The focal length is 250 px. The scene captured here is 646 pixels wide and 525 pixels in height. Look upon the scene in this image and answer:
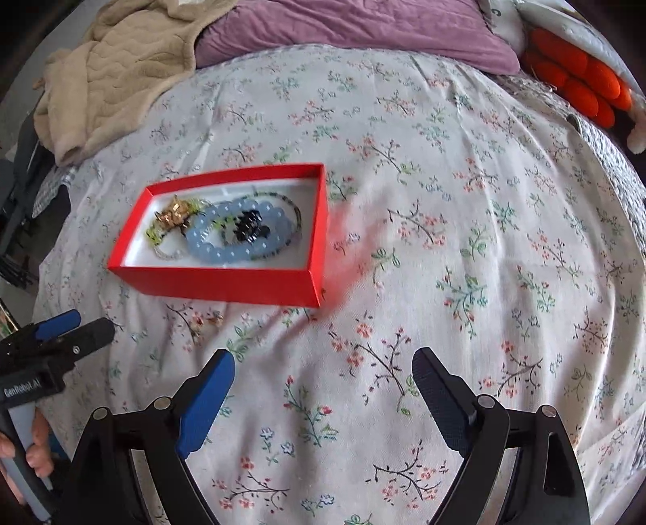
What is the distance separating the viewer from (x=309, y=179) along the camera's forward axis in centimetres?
18.0

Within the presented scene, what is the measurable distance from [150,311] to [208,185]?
13.0 centimetres

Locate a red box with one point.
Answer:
[218, 284]

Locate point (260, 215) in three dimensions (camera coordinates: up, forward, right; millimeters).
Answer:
(48, 168, -45)

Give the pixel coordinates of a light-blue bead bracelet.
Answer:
(210,248)

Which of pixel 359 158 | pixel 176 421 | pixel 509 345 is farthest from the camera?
pixel 359 158

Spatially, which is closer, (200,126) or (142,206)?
(142,206)

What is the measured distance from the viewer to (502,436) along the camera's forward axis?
49 millimetres

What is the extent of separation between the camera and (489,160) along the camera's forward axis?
219 millimetres

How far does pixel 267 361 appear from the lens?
0.172 metres

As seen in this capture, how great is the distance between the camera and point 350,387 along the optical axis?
0.515 ft

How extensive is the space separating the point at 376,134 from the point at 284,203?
0.155 meters

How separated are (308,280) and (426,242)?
11.1 cm

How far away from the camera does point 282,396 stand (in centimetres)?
16.2

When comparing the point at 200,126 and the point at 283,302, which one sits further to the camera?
the point at 200,126

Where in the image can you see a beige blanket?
[120, 72]

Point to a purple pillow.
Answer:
[343, 32]

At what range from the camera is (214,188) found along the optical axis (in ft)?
0.623

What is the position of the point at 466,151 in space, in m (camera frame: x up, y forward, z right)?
(0.155, 0.226, 0.167)

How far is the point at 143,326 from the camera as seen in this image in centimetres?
19.0
